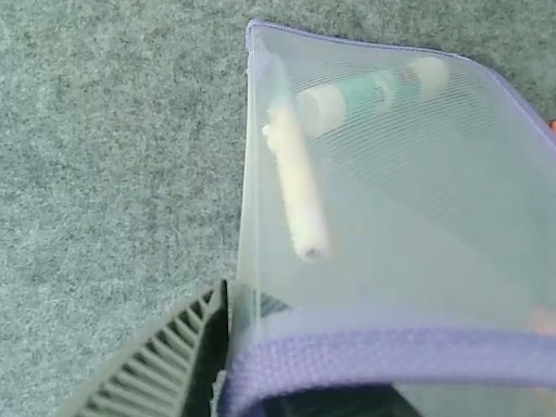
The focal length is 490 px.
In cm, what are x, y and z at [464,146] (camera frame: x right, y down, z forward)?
(7.4, -2.5, 19.8)

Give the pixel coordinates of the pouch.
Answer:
(411, 229)

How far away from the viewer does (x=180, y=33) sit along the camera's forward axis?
26.8cm

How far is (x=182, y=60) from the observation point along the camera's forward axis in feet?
0.88

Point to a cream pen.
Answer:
[297,185]

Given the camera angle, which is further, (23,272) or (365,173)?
(23,272)

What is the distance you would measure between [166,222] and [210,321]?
17.9 centimetres

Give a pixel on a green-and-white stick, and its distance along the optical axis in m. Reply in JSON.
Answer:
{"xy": [362, 97], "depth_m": 0.202}

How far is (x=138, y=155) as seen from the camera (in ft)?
0.88

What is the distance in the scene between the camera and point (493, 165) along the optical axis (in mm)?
196

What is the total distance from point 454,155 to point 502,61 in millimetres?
105

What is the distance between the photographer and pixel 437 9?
10.54 inches

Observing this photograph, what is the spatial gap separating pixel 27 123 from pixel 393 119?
197mm

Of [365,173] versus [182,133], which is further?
[182,133]

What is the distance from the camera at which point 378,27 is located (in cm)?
26.7

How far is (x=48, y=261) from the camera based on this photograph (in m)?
0.27

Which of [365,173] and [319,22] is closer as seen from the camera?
[365,173]

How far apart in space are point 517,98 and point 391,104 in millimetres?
93

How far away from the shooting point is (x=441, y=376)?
70 millimetres

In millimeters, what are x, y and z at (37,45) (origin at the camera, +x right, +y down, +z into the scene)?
(-132, -90, 269)
